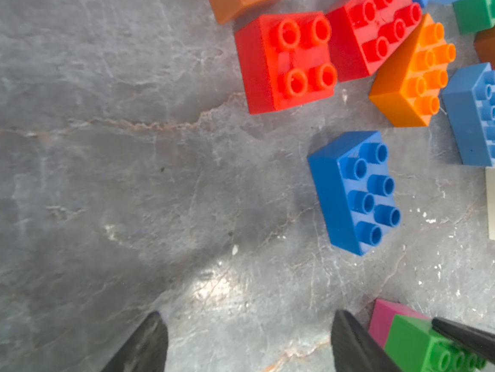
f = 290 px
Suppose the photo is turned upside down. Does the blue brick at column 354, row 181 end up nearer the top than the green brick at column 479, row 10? yes
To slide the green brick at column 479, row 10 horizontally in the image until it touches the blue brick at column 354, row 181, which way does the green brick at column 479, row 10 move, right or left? left
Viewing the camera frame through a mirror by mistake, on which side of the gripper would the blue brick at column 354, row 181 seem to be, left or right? left
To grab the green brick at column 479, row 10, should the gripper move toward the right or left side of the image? right
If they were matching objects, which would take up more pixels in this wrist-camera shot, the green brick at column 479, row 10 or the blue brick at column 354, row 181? the blue brick
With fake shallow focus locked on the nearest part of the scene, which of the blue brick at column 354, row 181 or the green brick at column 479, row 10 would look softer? the green brick
